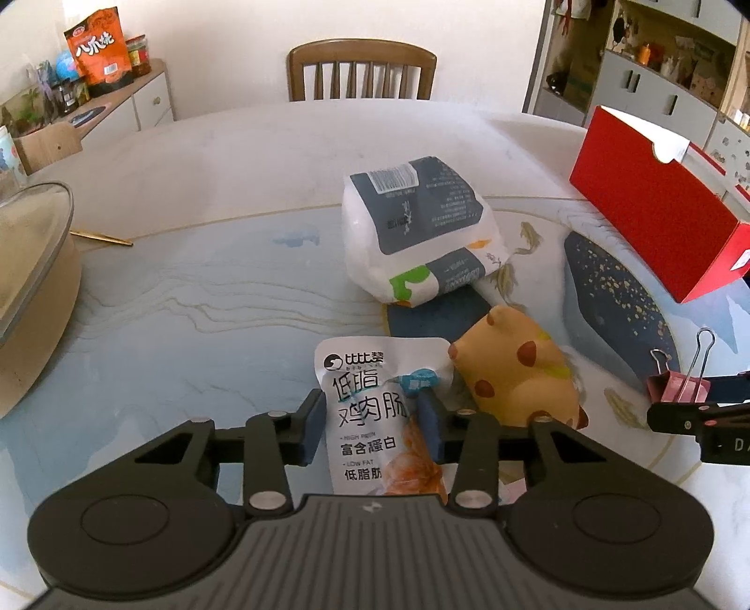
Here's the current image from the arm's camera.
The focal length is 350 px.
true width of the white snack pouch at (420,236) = 7.6 centimeters
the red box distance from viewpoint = 25.7 centimeters
